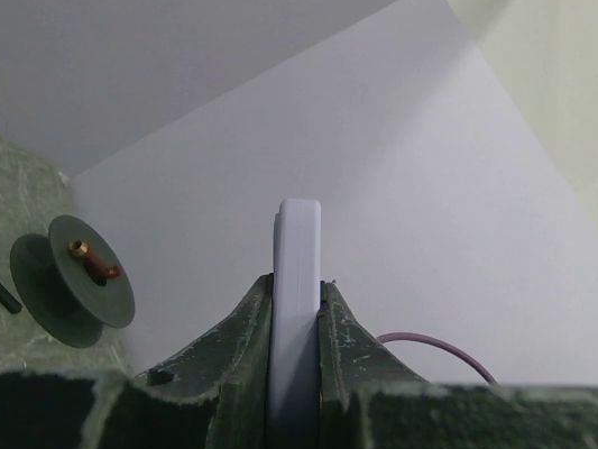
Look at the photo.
Query: Is point <184, 162> farther from the camera than point <548, 314>, or is it the other way around?
Result: point <184, 162>
Query: Is point <55, 322> farther from the camera than point <560, 149>, or is it the other way around?
Result: point <560, 149>
Query: What's the distance to point <541, 244> from the camera position (mm)? Digits only.
Result: 885
Query: Along the viewing direction, how far away is point <359, 147> (mm)? Digits only.
Result: 964
Query: Need depth of point <445, 61> from the camera. (in mm) Digits only.
Result: 982
